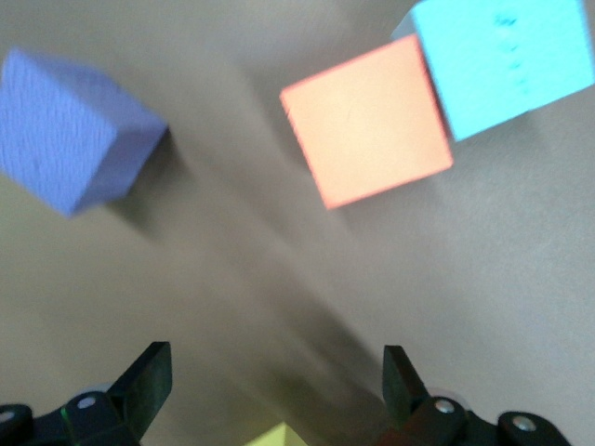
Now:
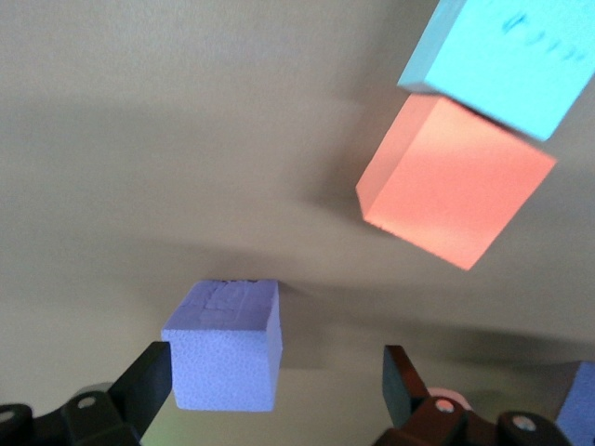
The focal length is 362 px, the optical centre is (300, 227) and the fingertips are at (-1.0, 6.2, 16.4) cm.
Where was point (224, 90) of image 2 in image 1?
out of view
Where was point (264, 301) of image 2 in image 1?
[140, 125]
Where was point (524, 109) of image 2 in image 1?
[461, 100]
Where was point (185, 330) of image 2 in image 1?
[39, 68]
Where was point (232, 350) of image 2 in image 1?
[72, 126]
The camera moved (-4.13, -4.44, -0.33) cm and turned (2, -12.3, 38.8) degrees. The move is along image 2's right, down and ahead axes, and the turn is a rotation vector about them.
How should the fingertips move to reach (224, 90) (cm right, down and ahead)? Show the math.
Match in image 1: out of view, so can't triangulate
Depth ≈ 21.0 cm
Right of the camera = (x − centre x) × depth ÷ focal length = (224 − 300) × 21.0 ÷ 362 = -4.4 cm
Down from the camera = (y − centre y) × depth ÷ focal length = (90 − 227) × 21.0 ÷ 362 = -7.9 cm
From the fingertips = (right, down, depth) − fingertips = (-4.4, -7.9, 21.0) − (-1.0, 6.2, 16.4) = (-3.4, -14.1, 4.6) cm
Between the fingers? no
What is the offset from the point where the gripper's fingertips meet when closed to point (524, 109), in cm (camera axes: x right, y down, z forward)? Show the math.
Match in image 1: (461, 100)
Lens distortion: small
With the camera's turn undone = (461, 100) rotated by (-2, 12.3, -38.8) degrees = (428, -2)
Disparity in y = -2 − 109 = -111 px
Pixels from centre = -2 − 227 = -229 px
Depth = (focal length × move down − pixels from centre × move ahead) ÷ disparity = (362 × (-4.44) − (-229) × (-0.33)) ÷ (-111) = (-1607.28 − 75.57) ÷ (-111) = -1682.85 ÷ (-111) = 15.2 cm
Right of the camera = (x − centre x) × depth ÷ focal length = (524 − 300) × 15.2 ÷ 362 = 9.4 cm
Down from the camera = (y − centre y) × depth ÷ focal length = (109 − 227) × 15.2 ÷ 362 = -5.0 cm
From the fingertips = (right, down, depth) − fingertips = (9.4, -5.0, 15.2) − (-1.0, 6.2, 16.4) = (10.4, -11.2, -1.2) cm
Between the fingers? no
